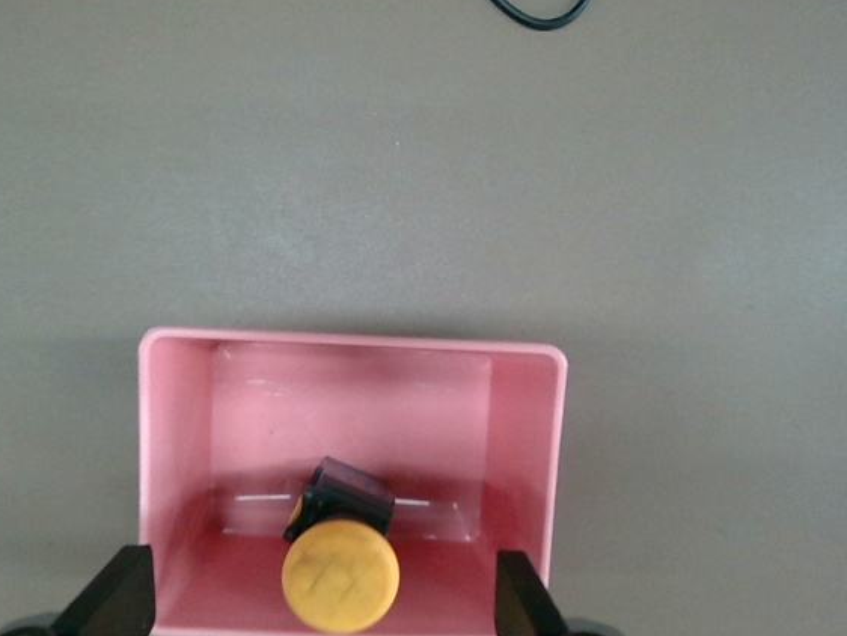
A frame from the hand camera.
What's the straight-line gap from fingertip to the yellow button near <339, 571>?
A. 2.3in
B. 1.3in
B.
